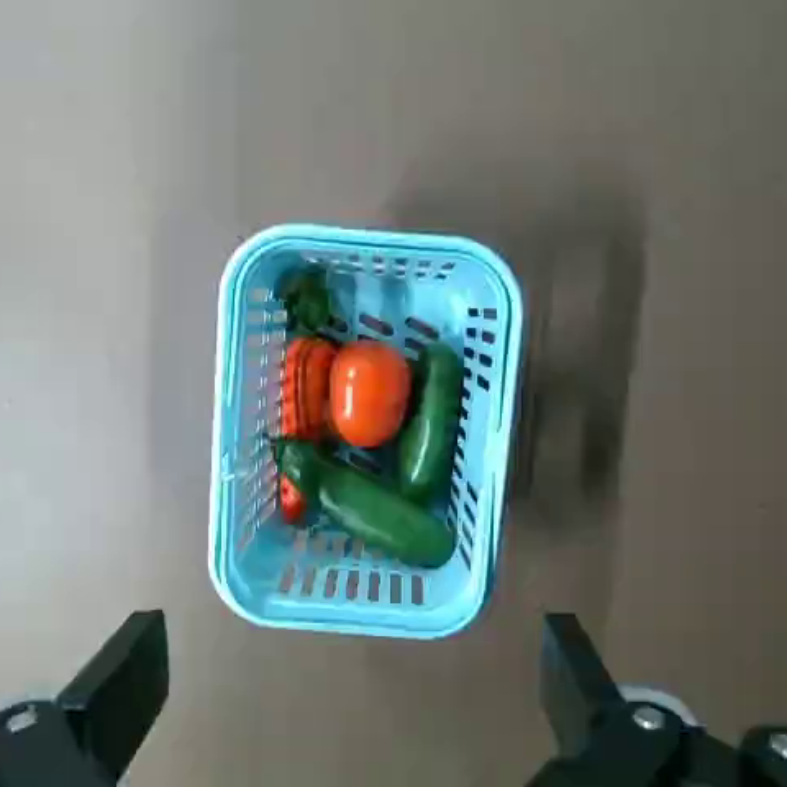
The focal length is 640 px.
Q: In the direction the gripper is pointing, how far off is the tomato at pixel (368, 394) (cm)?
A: about 35.0 cm
